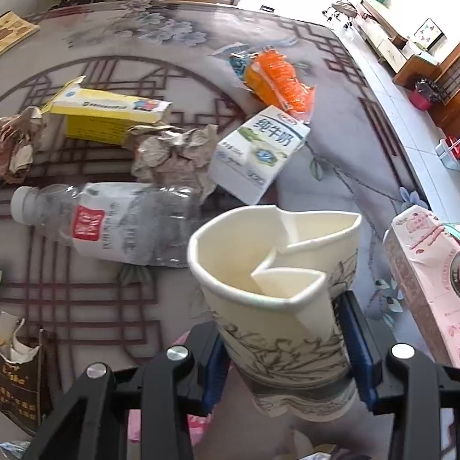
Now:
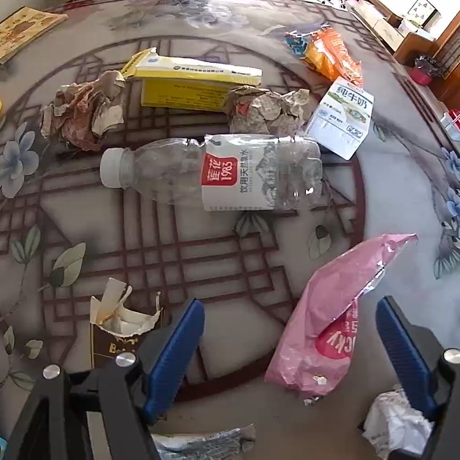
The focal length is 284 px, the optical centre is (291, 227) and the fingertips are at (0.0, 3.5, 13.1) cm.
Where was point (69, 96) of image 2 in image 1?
out of view
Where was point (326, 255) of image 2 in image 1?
[208, 315]
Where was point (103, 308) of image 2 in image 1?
out of view
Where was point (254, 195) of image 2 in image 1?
[116, 252]
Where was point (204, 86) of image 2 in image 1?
[113, 121]
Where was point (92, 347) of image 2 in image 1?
out of view
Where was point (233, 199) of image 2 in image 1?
[100, 253]
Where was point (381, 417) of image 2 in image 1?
out of view
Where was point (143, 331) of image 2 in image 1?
[23, 361]
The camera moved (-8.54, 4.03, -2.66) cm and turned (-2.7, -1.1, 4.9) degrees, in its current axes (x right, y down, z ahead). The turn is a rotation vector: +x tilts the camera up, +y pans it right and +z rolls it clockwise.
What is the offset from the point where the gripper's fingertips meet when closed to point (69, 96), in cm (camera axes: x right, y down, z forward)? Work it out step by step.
Same point in image 1: out of view, so can't triangulate
Depth ≈ 17.2 cm
Right of the camera ≈ -19.6 cm
Down from the camera ≈ -11.5 cm
From the fingertips = (right, down, depth) - fingertips = (-19.6, -11.5, 17.2) - (0.0, 3.5, 13.1) = (-19.6, -15.0, 4.1) cm
Between the fingers? no
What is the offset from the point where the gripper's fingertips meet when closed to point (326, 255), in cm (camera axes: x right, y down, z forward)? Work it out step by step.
Same point in image 1: (208, 315)
Lens distortion: small
With the camera's turn undone = (208, 315) rotated by (2.7, 1.1, -4.9) degrees = (222, 307)
Parallax in x = 222 - 326 = -104 px
Pixels from centre = 222 - 291 = -69 px
Depth = (focal length * move right - pixels from centre * move ahead) / parallax = (284 * (-8.54) - (-69) * (-2.66)) / (-104) = (-2425.36 - 183.54) / (-104) = -2608.9 / (-104) = 25.1 cm
Right of the camera = (x - centre x) * depth / focal length = (326 - 291) * 25.1 / 284 = 3.1 cm
Down from the camera = (y - centre y) * depth / focal length = (255 - 227) * 25.1 / 284 = 2.5 cm
From the fingertips = (right, down, depth) - fingertips = (3.1, 2.5, 25.1) - (0.0, 3.5, 13.1) = (3.1, -1.0, 12.0) cm
Between the fingers? no
